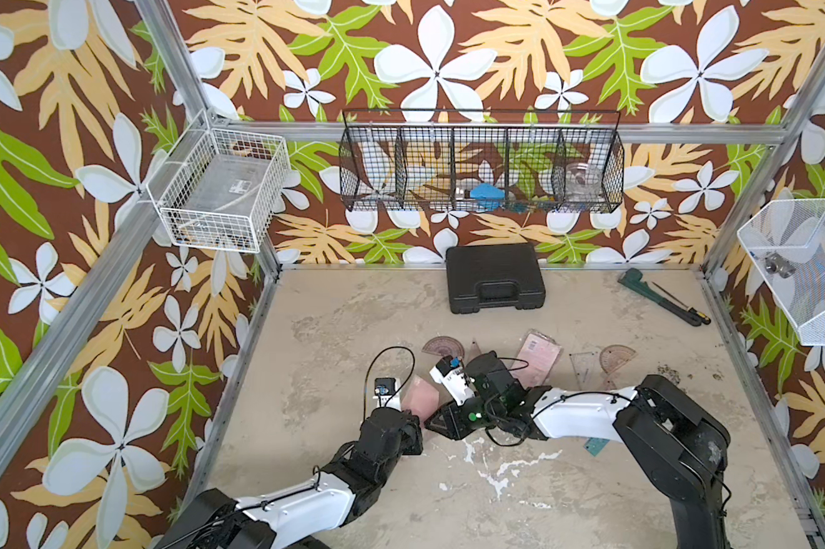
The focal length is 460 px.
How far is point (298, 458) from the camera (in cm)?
90.3
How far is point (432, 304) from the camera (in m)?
1.157
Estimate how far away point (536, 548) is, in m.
0.804
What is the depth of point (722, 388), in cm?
101.4
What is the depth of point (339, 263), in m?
1.270
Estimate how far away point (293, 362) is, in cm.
104.8
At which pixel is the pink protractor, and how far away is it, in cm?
(612, 357), 105.3 cm
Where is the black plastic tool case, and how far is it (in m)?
(478, 275), 1.171 m
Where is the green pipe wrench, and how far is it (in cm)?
(631, 277), 119.5 cm
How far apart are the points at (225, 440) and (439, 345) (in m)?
0.487
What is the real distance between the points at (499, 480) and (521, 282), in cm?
46.5
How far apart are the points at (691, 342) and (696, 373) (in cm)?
9.2
